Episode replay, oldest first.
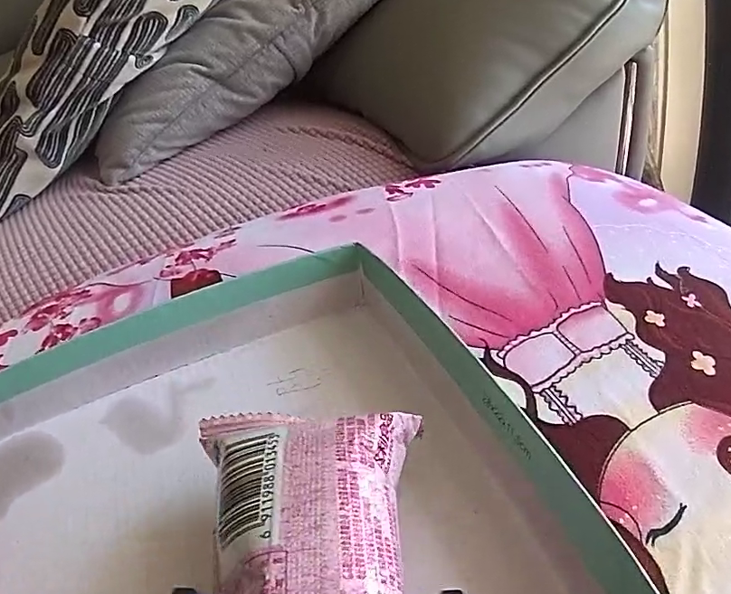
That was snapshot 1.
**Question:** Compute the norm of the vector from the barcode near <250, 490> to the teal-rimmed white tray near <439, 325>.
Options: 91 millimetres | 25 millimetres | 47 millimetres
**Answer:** 91 millimetres

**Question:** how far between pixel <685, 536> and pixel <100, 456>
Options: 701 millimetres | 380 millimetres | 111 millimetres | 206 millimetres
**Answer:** 206 millimetres

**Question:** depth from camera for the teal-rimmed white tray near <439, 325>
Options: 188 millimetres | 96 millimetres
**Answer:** 188 millimetres

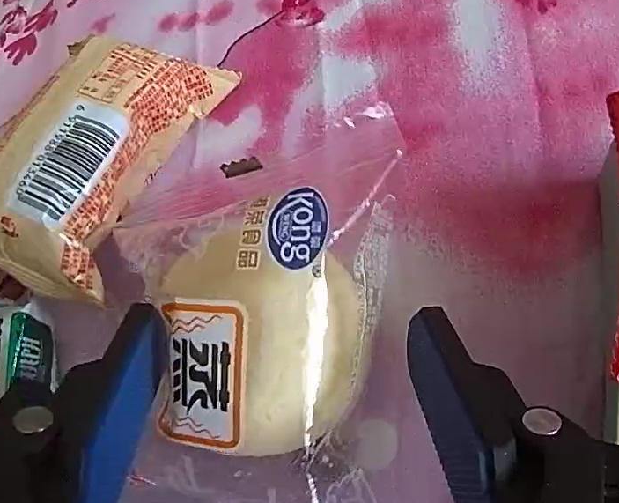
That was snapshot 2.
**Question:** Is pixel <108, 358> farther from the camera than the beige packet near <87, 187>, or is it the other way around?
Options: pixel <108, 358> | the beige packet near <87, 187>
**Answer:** the beige packet near <87, 187>

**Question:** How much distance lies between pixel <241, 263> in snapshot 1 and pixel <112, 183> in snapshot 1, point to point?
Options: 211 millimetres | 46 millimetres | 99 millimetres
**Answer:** 211 millimetres

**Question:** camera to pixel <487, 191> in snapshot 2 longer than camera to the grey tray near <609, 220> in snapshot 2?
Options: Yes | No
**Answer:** Yes

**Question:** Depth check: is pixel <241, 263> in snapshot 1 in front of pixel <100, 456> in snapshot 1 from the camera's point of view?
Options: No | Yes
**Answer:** No

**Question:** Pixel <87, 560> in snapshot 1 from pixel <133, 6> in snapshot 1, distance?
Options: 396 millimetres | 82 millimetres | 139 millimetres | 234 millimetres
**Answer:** 396 millimetres

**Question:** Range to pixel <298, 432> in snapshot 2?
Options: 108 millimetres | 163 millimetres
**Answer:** 108 millimetres

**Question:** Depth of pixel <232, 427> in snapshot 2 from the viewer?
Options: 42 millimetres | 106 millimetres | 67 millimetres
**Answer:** 106 millimetres

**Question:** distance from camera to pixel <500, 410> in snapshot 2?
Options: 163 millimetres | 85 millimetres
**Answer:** 85 millimetres

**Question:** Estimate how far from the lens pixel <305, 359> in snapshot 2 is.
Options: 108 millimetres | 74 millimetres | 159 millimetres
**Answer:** 108 millimetres

